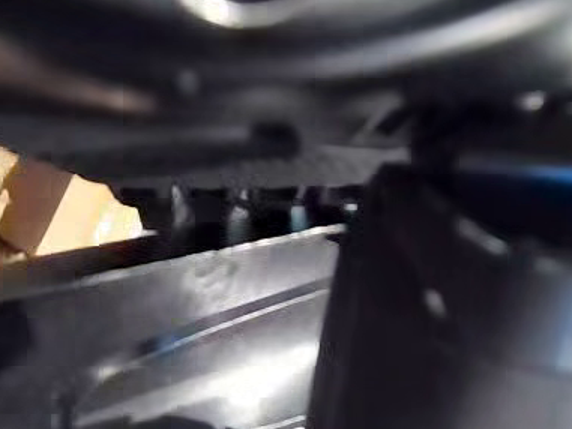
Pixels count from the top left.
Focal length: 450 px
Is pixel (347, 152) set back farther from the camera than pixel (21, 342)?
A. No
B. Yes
A.
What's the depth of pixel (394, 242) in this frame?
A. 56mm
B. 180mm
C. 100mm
A.
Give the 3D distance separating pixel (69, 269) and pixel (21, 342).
22mm
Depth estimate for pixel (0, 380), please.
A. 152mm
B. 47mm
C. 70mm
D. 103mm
D.
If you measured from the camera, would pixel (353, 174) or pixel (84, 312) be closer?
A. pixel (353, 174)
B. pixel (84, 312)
A.
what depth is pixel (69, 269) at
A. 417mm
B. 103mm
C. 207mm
B.
